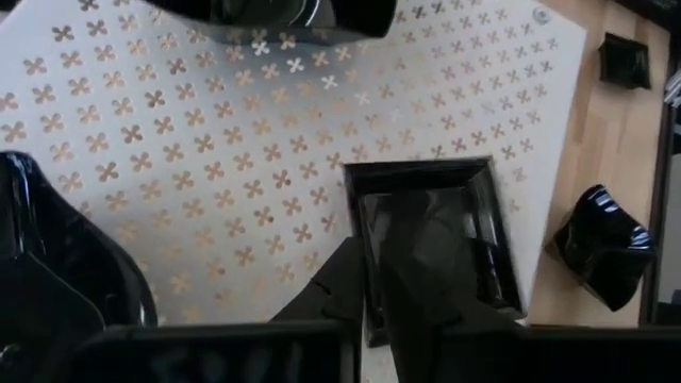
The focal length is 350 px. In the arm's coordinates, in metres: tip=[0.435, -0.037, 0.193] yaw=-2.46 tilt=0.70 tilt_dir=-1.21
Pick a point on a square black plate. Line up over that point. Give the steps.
Square black plate: pixel (432, 250)
Where the gripper would land: (353, 263)
Error right in the image ~ 0.029 m
Error up in the image ~ 0.004 m
Image right, in the arm's axes = (cos(yaw), sin(yaw)) = (cos(-2.46), sin(-2.46)) = (-0.777, -0.630)
Image up, in the arm's axes = (-sin(yaw), cos(yaw)) = (0.630, -0.777)
Move = error right * image right + error up * image up = 0.029 * (-0.777, -0.630) + 0.004 * (0.630, -0.777) = (-0.020, -0.021) m
New position = tip + move = (0.435, -0.037) + (-0.020, -0.021) = (0.415, -0.058) m
Length of the move = sqrt((-0.020)**2 + (-0.021)**2) = 0.029 m
Already lined up (within 0.02 m)? 0.029 >= 0.02, so no
